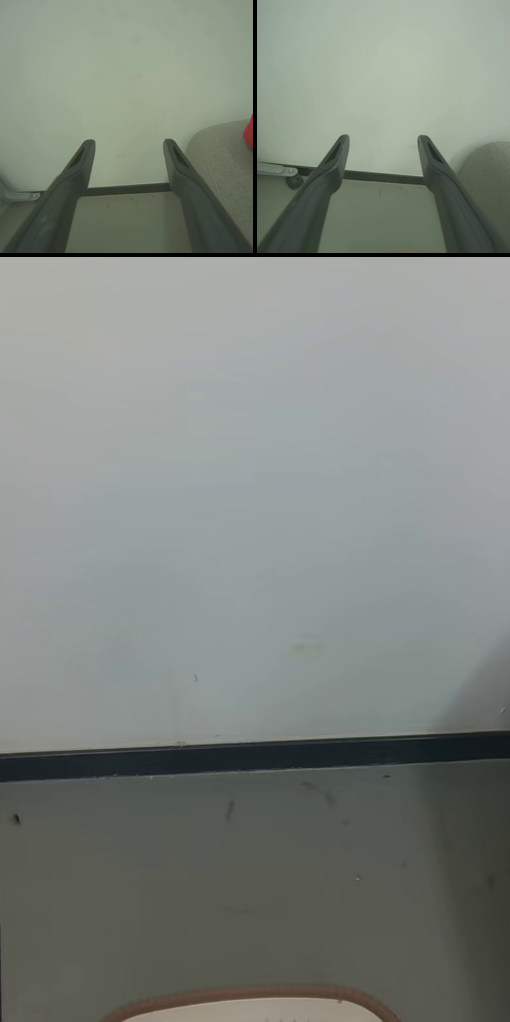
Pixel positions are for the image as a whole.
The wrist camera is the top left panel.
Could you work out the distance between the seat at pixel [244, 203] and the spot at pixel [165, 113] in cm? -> around 36.6 cm
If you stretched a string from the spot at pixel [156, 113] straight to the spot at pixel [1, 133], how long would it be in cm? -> around 65.4 cm
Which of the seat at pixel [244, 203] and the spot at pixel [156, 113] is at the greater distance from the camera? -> the spot at pixel [156, 113]
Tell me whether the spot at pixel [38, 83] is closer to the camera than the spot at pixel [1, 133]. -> yes
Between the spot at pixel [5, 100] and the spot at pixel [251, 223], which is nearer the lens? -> the spot at pixel [251, 223]
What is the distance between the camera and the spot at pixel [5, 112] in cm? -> around 68.3 cm
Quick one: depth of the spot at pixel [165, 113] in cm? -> around 57.4 cm
